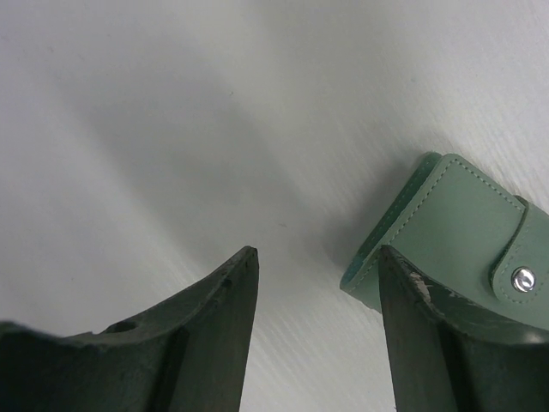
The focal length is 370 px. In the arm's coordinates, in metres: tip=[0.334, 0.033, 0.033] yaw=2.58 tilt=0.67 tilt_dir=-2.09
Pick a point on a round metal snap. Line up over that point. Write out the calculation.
Round metal snap: at (521, 278)
Going straight down, the gripper lands at: (319, 236)
Offset right in the picture ~ 0.086 m
Offset up in the picture ~ -0.012 m
Picture right, in the arm's axes = (cos(yaw), sin(yaw)) = (cos(2.58), sin(2.58)) = (-0.846, 0.533)
Picture up, in the arm's axes = (-sin(yaw), cos(yaw)) = (-0.533, -0.846)
Move = offset right * picture right + offset up * picture up = 0.086 * (-0.846, 0.533) + (-0.012) * (-0.533, -0.846) = (-0.066, 0.056) m
Goal = tip + move = (0.334, 0.033) + (-0.066, 0.056) = (0.268, 0.089) m
Length of the move = sqrt((-0.066)**2 + 0.056**2) = 0.087 m
Lined up before the move (within 0.02 m)? 0.087 >= 0.02, so no
